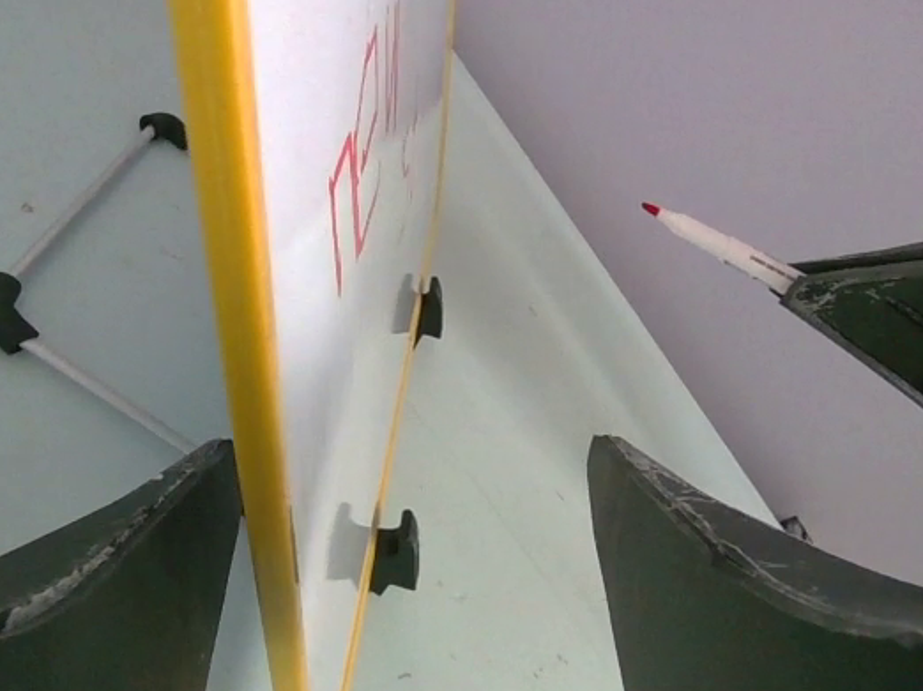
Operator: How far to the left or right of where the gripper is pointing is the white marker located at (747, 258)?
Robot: Right 0.123 m.
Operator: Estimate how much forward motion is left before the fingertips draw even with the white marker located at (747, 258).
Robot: 0.130 m.
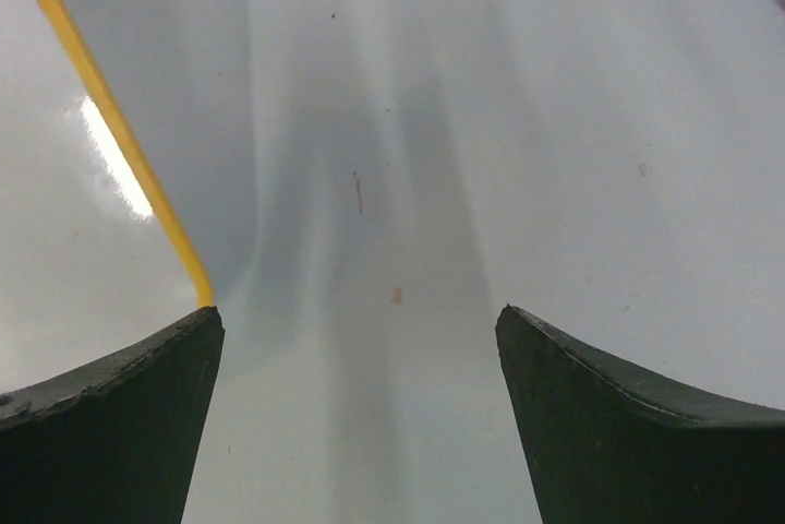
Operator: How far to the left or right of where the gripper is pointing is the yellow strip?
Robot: Left 0.084 m.
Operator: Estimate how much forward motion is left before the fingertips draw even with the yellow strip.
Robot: 0.060 m.
